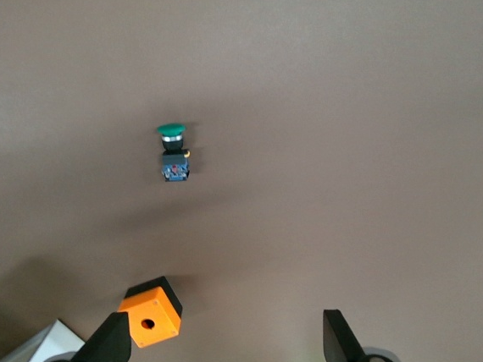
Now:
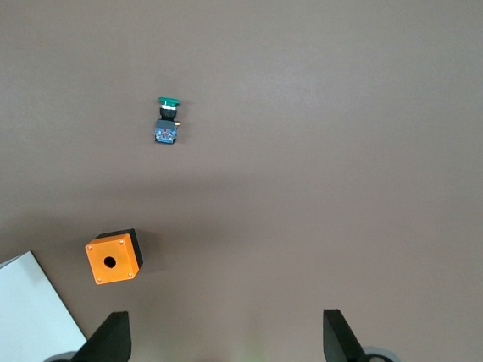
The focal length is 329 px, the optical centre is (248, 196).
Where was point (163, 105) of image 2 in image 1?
[166, 137]
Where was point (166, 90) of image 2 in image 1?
[164, 115]
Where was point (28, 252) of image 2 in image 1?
[57, 321]
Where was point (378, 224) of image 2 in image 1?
[442, 217]
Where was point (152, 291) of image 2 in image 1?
[199, 332]
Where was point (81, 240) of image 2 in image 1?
[110, 298]
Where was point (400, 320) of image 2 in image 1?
[474, 310]
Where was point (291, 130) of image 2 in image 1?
[325, 132]
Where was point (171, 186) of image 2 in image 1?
[195, 223]
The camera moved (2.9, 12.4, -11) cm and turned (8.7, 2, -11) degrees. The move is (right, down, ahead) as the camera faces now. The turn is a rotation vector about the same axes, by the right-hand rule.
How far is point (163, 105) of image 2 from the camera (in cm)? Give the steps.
Same point in image 1: (166, 137)
Lens distortion: small
Corrected for the turn = (166, 137) rotated by (-8.7, -2, 11) degrees = (163, 172)
Disparity in y = 172 - 105 = 67 px
Pixels from centre = 172 - 196 = -24 px
Depth = (focal length * move down - pixels from centre * move ahead) / disparity = (329 * 12.4 - (-24) * (-11)) / 67 = (4079.6 - 264) / 67 = 3815.6 / 67 = 56.9 cm
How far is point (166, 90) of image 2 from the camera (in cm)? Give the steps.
Same point in image 1: (164, 115)
Lens distortion: small
Corrected for the turn = (164, 115) rotated by (-8.7, -2, 11) degrees = (166, 151)
Disparity in y = 151 - 90 = 61 px
Pixels from centre = 151 - 196 = -45 px
Depth = (focal length * move down - pixels from centre * move ahead) / disparity = (329 * 12.4 - (-45) * (-11)) / 61 = (4079.6 - 495) / 61 = 3584.6 / 61 = 58.8 cm
